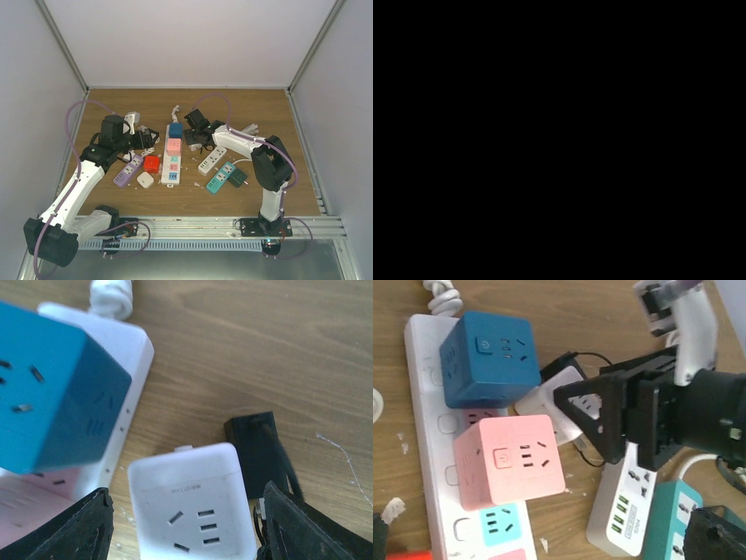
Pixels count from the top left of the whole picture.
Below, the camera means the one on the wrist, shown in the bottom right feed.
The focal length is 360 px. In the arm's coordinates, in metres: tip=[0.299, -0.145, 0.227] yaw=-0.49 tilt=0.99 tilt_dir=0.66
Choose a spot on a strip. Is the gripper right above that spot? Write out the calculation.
Strip: pixel (428, 483)
Going straight down, the gripper lands at: (398, 553)
Offset right in the picture ≈ 0.024 m
Offset up in the picture ≈ 0.051 m
Picture right, in the arm's axes = (cos(yaw), sin(yaw)) = (cos(-0.49), sin(-0.49)) = (0.882, -0.471)
Picture up, in the arm's axes = (-sin(yaw), cos(yaw)) = (0.471, 0.882)
Move = offset right * picture right + offset up * picture up = 0.024 * (0.882, -0.471) + 0.051 * (0.471, 0.882) = (0.045, 0.034) m
Target = tip + move = (0.299, -0.145) + (0.045, 0.034) = (0.344, -0.111) m
Length of the move = sqrt(0.045^2 + 0.034^2) = 0.056 m
Lined up (within 0.02 m)? 0.056 >= 0.02, so no
